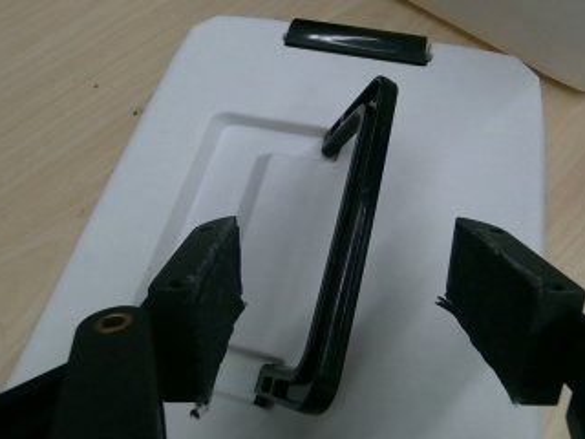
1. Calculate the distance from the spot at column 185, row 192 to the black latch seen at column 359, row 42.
10.7 cm
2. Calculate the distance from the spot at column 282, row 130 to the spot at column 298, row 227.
4.9 cm
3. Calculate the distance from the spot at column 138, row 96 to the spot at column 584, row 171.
23.5 cm
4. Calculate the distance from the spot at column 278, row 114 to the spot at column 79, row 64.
14.2 cm
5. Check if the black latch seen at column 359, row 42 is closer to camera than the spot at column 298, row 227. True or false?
false
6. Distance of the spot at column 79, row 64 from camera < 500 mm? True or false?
true
